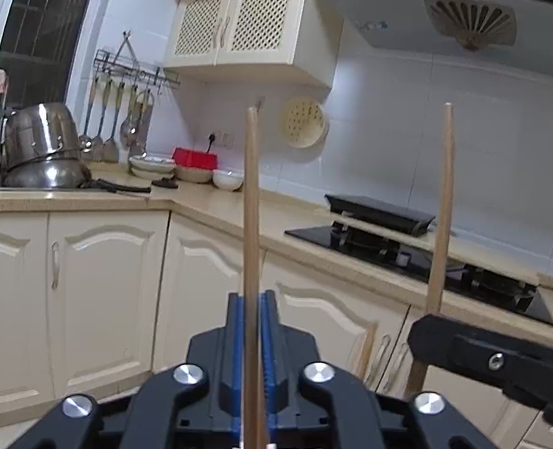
Tell me whether the spot at (461, 298) is closer to the camera than the spot at (18, 124).
yes

Tell me whether the spot at (131, 179) is closer to the camera than the spot at (430, 45).
no

Tell me whether the spot at (197, 112) is closer to the camera than the spot at (458, 124).
no

